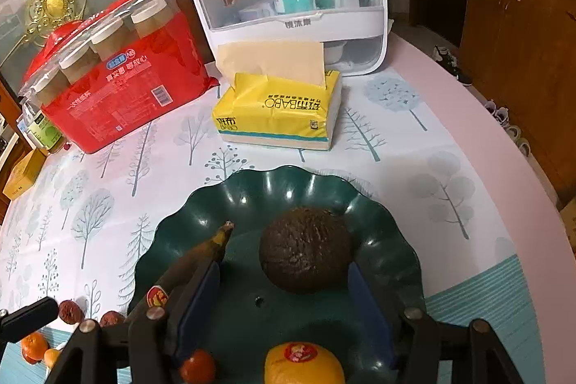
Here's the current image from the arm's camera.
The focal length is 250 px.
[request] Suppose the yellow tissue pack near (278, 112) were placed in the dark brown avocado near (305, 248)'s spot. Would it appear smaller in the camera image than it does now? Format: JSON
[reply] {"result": "no"}
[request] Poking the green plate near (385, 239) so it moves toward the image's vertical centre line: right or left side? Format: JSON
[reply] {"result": "right"}
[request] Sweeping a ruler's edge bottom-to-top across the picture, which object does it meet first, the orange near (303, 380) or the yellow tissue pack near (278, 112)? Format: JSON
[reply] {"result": "the orange"}
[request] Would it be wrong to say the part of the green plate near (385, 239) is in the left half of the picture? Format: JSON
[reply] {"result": "yes"}
